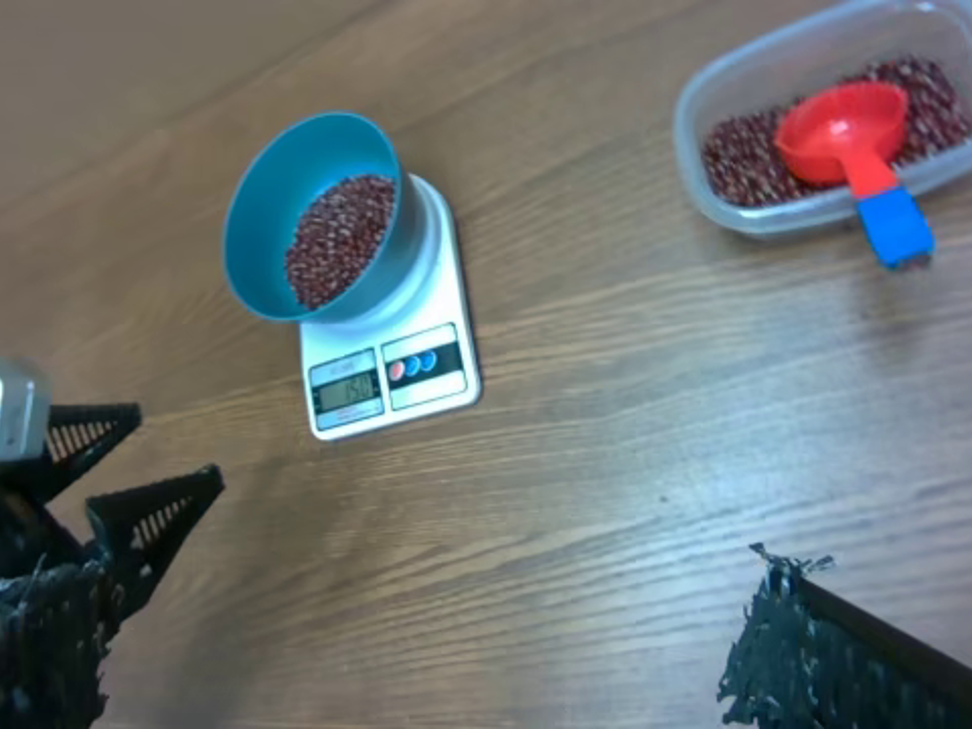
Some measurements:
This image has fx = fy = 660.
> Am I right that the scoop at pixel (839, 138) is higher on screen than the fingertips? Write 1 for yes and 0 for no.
1.
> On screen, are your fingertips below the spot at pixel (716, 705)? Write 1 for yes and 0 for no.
0.
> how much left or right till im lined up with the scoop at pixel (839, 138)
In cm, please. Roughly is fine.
Right 24 cm.
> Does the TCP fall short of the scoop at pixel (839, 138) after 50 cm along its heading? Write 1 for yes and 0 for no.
0
